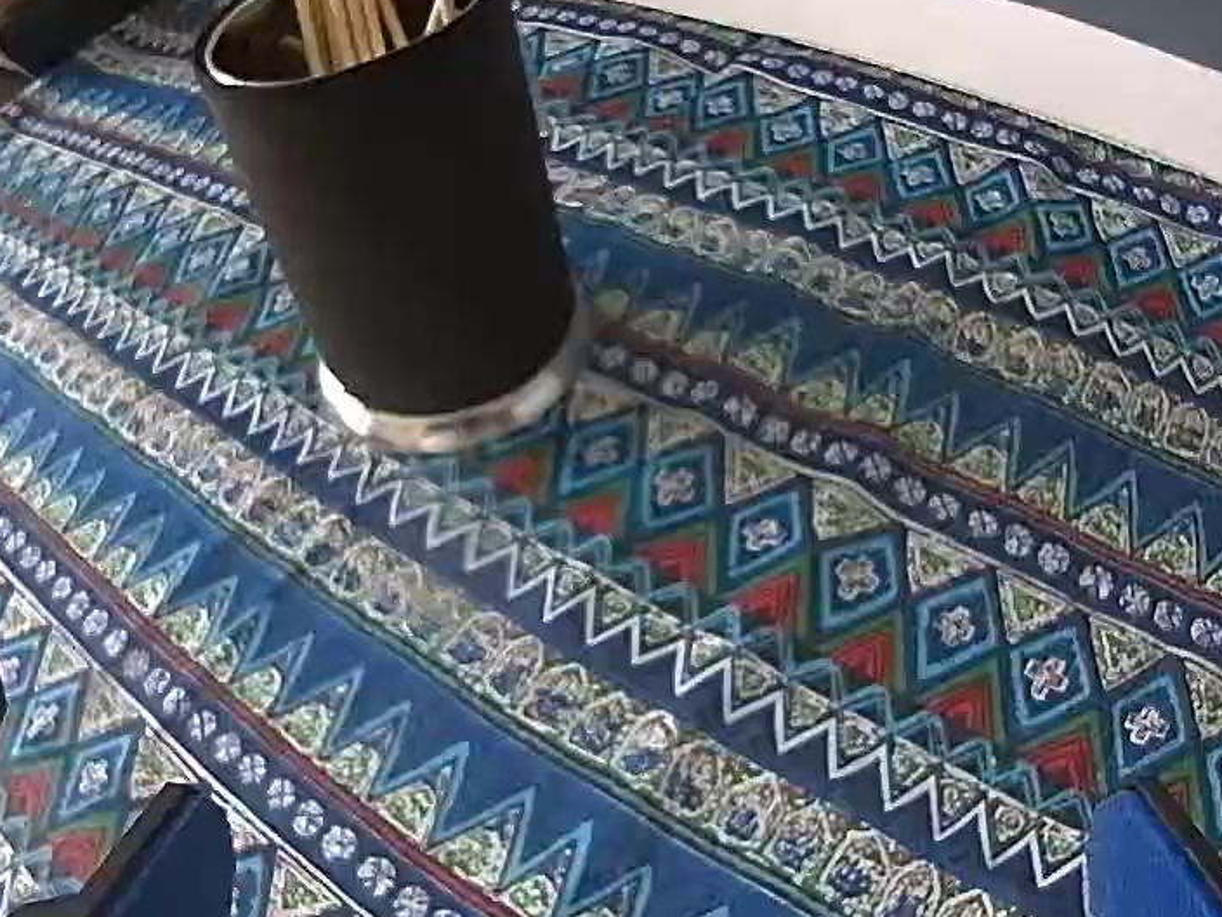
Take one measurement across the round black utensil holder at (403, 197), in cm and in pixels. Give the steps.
Physical size ≈ 9.8 cm
Opposite edges: (272, 239), (544, 162)
Size in pixels = √((544 - 272)² + (239 - 162)²) = 283 px
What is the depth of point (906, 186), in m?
0.475
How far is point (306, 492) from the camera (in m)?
0.406
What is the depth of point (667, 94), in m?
0.541
